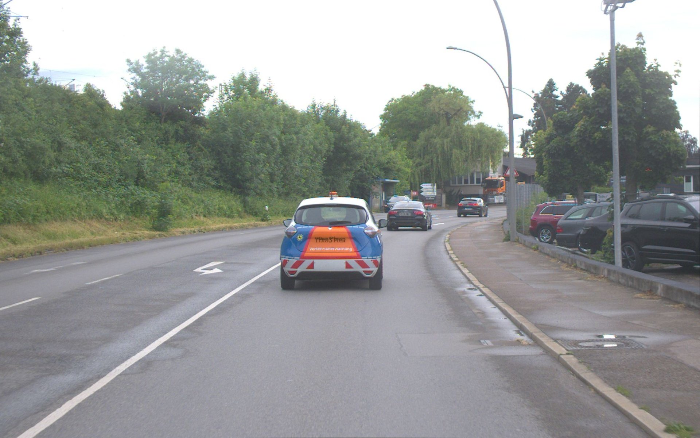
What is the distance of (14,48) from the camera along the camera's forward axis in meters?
38.7

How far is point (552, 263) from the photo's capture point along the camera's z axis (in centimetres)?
2567

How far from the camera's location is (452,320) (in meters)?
15.5

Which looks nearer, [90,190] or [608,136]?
[608,136]

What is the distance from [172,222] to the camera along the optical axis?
4835cm

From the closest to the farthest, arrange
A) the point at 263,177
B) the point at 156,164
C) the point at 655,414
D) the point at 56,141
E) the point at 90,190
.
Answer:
1. the point at 655,414
2. the point at 56,141
3. the point at 90,190
4. the point at 156,164
5. the point at 263,177

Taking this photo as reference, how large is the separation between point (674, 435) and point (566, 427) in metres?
0.72

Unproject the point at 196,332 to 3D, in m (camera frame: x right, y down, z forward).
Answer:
(-1.66, 1.29, 13.77)

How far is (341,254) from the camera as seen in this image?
19.9 metres

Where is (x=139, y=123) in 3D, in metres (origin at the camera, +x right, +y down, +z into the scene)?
(-9.45, -4.12, 56.76)

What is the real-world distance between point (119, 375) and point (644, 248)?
18.1 meters

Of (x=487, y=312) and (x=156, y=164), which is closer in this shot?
(x=487, y=312)

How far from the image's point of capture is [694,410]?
870 cm

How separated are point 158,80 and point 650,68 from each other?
38.7 meters

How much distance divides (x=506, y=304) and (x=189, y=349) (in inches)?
258

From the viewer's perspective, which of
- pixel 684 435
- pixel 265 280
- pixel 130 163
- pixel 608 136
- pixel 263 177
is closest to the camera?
pixel 684 435

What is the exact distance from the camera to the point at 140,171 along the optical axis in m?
52.0

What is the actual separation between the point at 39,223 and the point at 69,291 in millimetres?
18862

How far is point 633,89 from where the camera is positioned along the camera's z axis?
28.0 metres

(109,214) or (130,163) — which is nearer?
(109,214)

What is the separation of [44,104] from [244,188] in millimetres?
27121

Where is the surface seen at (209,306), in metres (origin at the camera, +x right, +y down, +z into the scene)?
(-1.86, 1.22, 16.78)

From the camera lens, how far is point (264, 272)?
24.2 meters
